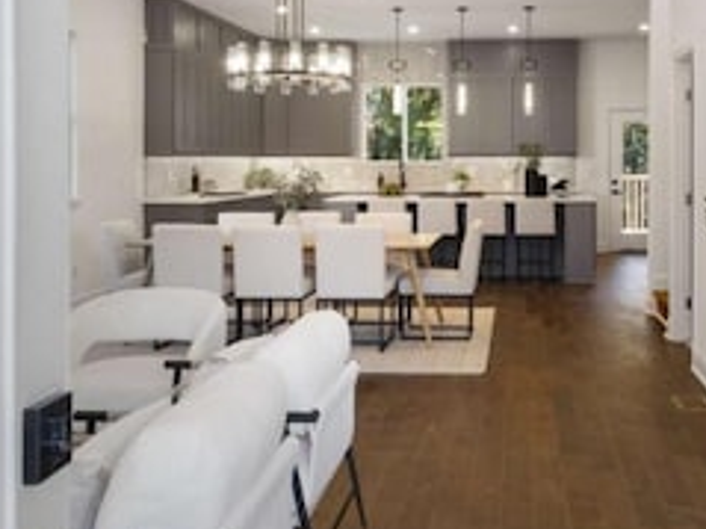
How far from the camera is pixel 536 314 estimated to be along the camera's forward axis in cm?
761

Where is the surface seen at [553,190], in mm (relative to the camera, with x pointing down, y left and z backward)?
(-930, -2538, -10782)

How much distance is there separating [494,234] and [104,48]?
4.43 metres

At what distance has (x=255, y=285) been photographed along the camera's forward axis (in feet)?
20.2

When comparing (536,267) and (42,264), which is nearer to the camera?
(42,264)

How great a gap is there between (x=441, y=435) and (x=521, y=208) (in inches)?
207

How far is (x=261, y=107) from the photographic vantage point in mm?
10838

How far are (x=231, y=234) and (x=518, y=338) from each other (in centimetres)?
225

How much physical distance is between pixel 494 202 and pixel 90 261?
420 centimetres

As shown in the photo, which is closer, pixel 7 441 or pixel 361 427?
pixel 7 441

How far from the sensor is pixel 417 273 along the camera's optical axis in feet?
21.5

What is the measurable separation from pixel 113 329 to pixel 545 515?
1.89m

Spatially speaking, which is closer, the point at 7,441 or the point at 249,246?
the point at 7,441

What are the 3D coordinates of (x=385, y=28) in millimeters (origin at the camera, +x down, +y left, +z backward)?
(-2882, -421, -10532)

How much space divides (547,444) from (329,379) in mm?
1837

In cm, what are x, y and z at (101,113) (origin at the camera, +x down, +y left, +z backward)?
(-134, 213, -798)

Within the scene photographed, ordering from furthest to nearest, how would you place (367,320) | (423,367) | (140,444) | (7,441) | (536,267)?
(536,267) → (367,320) → (423,367) → (140,444) → (7,441)

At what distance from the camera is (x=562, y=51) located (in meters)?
10.9

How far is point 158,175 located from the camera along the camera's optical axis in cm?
903

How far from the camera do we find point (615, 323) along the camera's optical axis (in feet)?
23.4

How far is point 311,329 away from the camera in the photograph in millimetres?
2835

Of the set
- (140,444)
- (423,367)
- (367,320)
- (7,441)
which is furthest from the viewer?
(367,320)

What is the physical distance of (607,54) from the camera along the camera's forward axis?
11305 millimetres
